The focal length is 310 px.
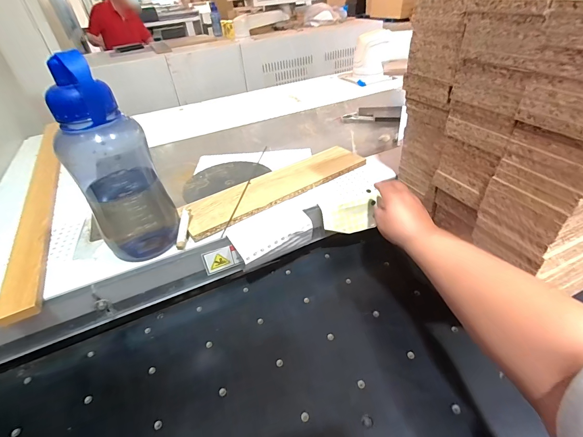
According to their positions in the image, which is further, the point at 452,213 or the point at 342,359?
the point at 452,213

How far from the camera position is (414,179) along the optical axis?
54.4 cm

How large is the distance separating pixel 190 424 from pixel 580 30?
576 millimetres

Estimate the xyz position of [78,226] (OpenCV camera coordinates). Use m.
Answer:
(-0.364, 0.014, 0.523)

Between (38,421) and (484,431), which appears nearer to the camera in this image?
(484,431)

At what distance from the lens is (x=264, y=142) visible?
2.427 feet

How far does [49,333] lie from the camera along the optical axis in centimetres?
43.0

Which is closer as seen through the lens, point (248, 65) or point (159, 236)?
point (159, 236)

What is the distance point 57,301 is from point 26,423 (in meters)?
0.152

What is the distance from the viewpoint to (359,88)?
1.006m

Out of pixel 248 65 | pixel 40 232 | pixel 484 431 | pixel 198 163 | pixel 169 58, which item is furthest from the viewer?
pixel 248 65

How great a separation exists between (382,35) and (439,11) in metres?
0.655

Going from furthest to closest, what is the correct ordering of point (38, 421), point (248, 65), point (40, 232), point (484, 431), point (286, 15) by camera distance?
point (286, 15) → point (248, 65) → point (40, 232) → point (38, 421) → point (484, 431)

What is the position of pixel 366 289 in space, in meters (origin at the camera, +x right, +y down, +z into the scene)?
(0.127, 0.121, 0.518)

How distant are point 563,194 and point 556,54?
14.0 centimetres

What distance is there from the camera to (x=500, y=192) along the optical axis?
1.260ft

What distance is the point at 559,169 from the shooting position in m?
0.325

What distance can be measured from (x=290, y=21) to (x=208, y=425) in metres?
2.672

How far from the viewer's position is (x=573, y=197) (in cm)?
31.6

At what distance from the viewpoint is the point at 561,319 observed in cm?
25.3

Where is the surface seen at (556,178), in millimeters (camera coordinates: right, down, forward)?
(285, -43, 328)

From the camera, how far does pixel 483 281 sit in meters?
0.313

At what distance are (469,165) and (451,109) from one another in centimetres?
8.1
